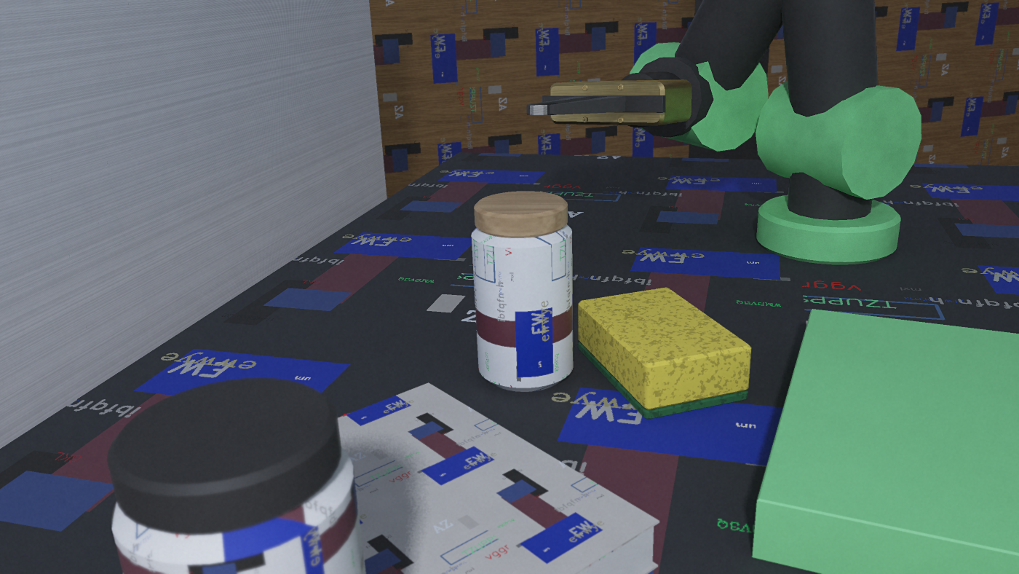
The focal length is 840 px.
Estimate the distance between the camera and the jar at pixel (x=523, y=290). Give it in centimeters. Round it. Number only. 52
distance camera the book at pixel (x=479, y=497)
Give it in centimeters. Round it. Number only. 40
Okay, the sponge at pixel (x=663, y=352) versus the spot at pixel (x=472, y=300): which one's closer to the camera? sponge at pixel (x=663, y=352)
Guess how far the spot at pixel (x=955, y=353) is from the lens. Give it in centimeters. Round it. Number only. 51
